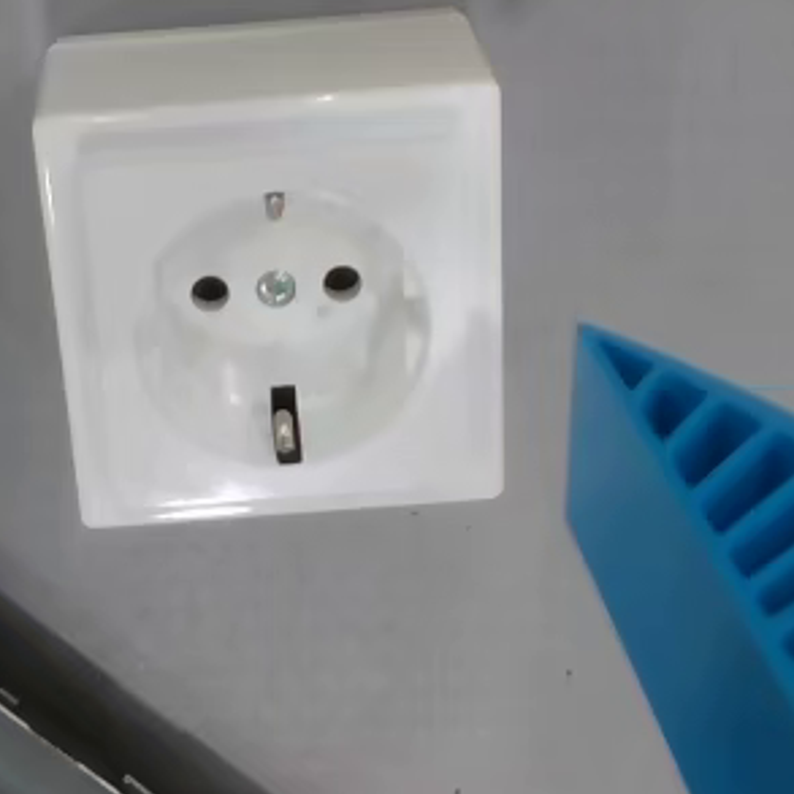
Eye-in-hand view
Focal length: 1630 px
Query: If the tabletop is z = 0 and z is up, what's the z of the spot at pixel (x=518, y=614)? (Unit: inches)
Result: 0.0 in
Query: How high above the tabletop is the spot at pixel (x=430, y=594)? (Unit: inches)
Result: 0.0 in
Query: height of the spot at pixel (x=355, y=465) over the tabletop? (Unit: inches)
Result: 1.9 in
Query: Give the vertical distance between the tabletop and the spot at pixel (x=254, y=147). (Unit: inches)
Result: 1.9 in
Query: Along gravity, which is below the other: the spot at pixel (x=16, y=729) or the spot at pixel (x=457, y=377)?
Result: The spot at pixel (x=16, y=729)
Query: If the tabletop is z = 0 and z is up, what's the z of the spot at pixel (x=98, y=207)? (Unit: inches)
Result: 1.9 in
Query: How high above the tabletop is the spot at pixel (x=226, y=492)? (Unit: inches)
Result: 1.9 in
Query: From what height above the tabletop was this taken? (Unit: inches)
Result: 10.0 in
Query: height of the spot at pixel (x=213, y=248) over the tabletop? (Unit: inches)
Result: 1.5 in
